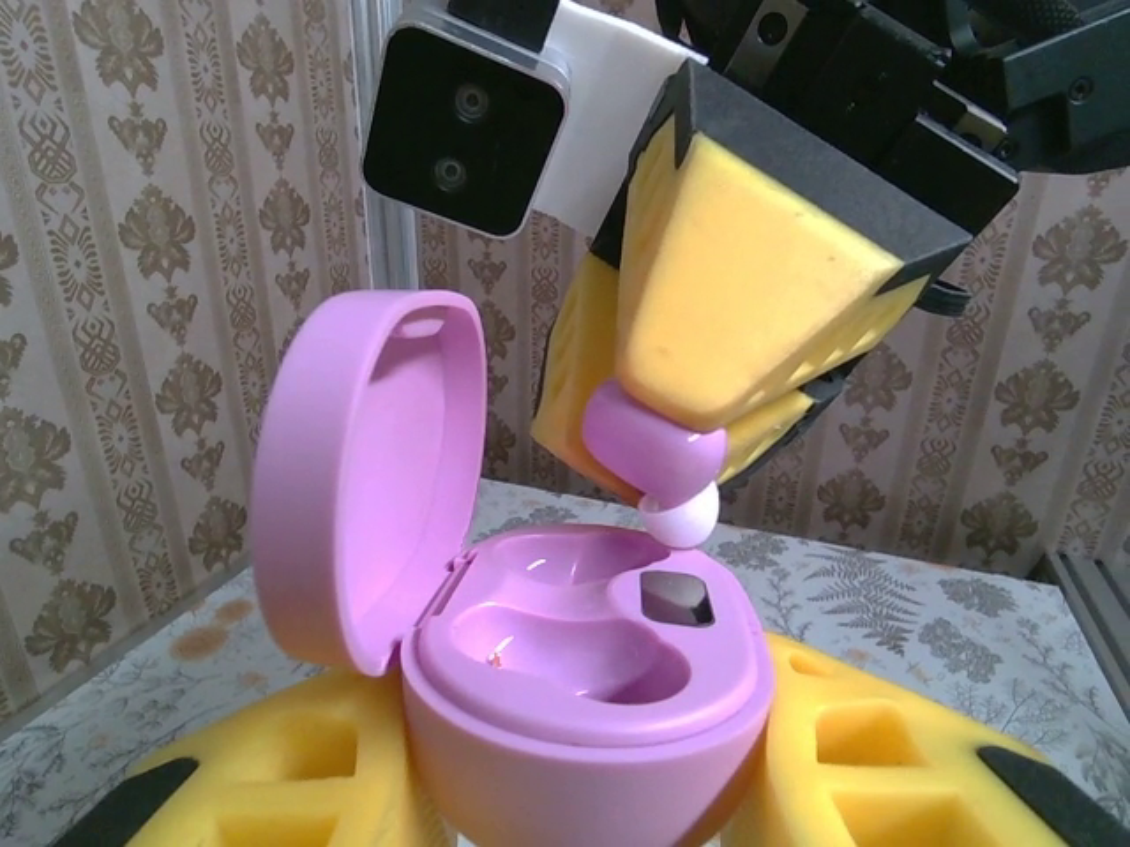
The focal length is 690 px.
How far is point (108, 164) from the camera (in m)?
0.49
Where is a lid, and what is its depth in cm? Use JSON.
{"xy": [375, 419], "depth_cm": 8.1}
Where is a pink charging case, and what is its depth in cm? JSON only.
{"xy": [587, 669], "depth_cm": 7.4}
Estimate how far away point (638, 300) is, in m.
0.09
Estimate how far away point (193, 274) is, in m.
0.57
